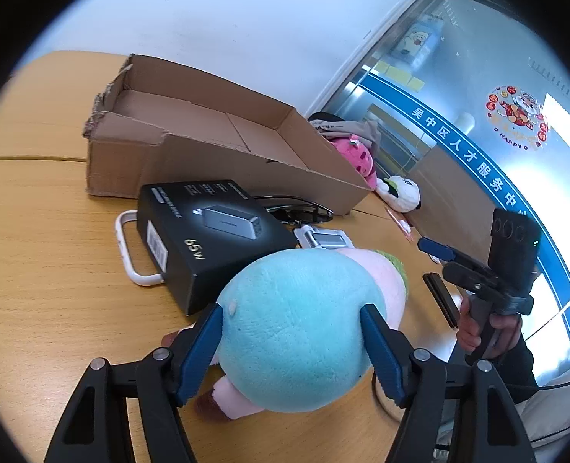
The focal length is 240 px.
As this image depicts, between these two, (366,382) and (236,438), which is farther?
(366,382)

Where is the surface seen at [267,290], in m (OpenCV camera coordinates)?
(-0.008, 0.027, 0.106)

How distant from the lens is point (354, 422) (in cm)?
15.4

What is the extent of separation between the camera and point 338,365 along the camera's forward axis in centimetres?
9.2

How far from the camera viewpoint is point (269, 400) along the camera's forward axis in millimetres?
92

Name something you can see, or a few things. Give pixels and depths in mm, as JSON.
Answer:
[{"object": "plush toy", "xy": [300, 331], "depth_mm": 96}, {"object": "dark slim bar", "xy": [440, 298], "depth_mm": 459}, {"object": "empty cardboard box", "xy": [197, 132], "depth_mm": 345}]

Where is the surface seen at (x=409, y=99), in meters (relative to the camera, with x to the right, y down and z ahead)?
(0.567, -0.619, 0.839)

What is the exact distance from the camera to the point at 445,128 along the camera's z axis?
0.728 meters

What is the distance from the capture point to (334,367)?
9.2 centimetres

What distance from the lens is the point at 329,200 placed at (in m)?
0.342

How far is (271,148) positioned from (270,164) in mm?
271

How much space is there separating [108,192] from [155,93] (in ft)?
1.076

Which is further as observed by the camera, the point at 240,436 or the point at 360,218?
the point at 360,218

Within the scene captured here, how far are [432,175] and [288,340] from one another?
95.8 centimetres

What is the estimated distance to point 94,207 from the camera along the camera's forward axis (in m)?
0.160

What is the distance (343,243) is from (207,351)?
0.266 m

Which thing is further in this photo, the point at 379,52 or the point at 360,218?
the point at 379,52

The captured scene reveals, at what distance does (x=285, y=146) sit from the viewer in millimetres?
543
